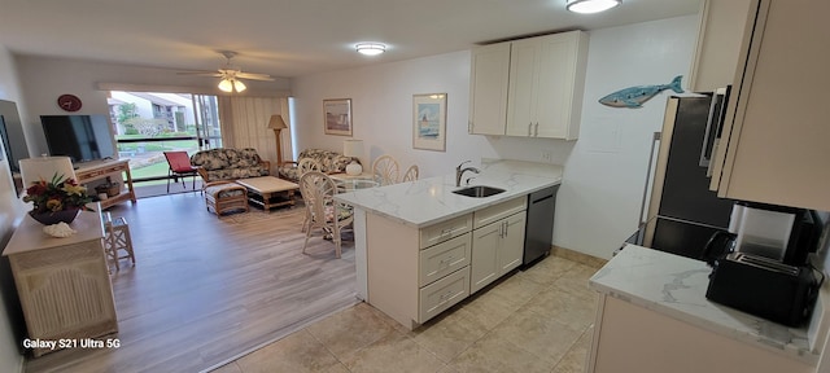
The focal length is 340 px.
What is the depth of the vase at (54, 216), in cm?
229.1
